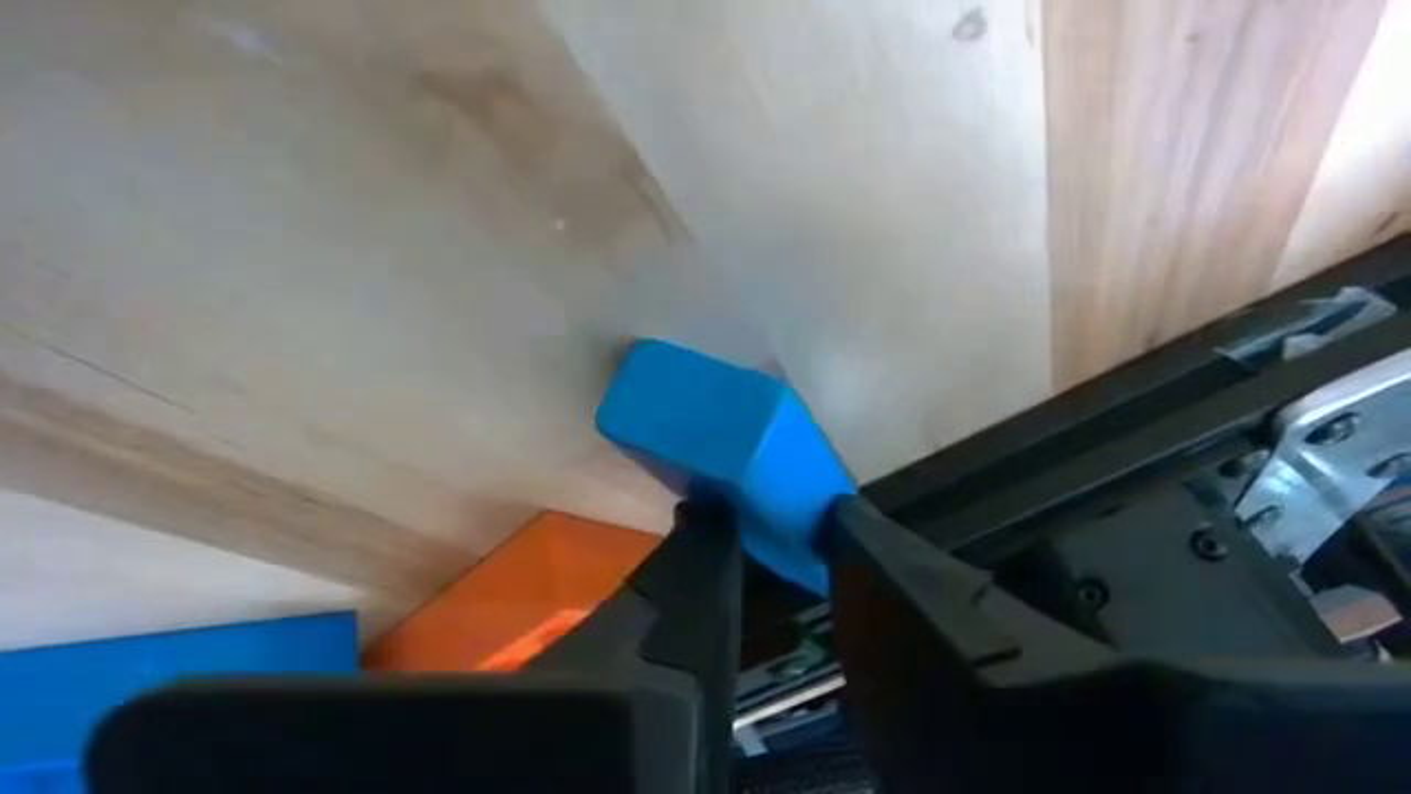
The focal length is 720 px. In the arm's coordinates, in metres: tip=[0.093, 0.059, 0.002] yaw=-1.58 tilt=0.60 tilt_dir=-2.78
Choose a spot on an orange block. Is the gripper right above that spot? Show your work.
Orange block: pixel (556, 570)
Spot straight below the gripper: (758, 439)
Gap right in the picture ≈ -0.036 m
Gap up in the picture ≈ -0.010 m
Picture right, in the arm's axes = (cos(yaw), sin(yaw)) = (cos(-1.58), sin(-1.58)) = (-0.009, -1.000)
Picture up, in the arm's axes = (-sin(yaw), cos(yaw)) = (1.000, -0.009)
Move = gap right × picture right + gap up × picture up = -0.036 × (-0.009, -1.000) + (-0.010) × (1.000, -0.009) = (-0.010, 0.036) m
Target = tip + move = (0.093, 0.059) + (-0.010, 0.036) = (0.083, 0.095) m
Distance to move = √((-0.010)² + 0.036²) = 0.037 m
Lined up (within 0.02 m)? 0.037 ≥ 0.02, so no
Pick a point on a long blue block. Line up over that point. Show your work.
Long blue block: pixel (713, 422)
Spot straight below the gripper: (758, 439)
Gap right in the picture ≈ -0.010 m
Gap up in the picture ≈ 0.027 m
Picture right, in the arm's axes = (cos(yaw), sin(yaw)) = (cos(-1.58), sin(-1.58)) = (-0.009, -1.000)
Picture up, in the arm's axes = (-sin(yaw), cos(yaw)) = (1.000, -0.009)
Move = gap right × picture right + gap up × picture up = -0.010 × (-0.009, -1.000) + 0.027 × (1.000, -0.009) = (0.027, 0.010) m
Target = tip + move = (0.093, 0.059) + (0.027, 0.010) = (0.120, 0.069) m
Distance to move = √(0.027² + 0.010²) = 0.029 m
Lined up before moving (within 0.02 m)? 0.029 ≥ 0.02, so no
